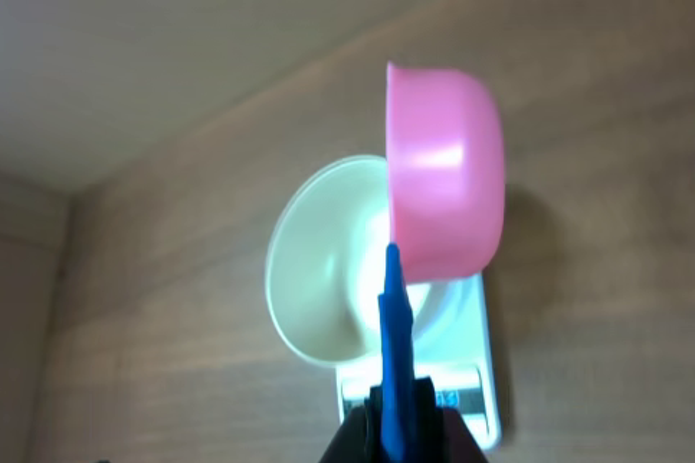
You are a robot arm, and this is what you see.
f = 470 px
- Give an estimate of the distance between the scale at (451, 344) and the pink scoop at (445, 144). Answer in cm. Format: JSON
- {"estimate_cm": 27.2}
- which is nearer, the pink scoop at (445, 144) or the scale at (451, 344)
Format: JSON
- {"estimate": "pink scoop"}
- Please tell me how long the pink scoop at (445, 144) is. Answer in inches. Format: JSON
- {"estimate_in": 2.6}
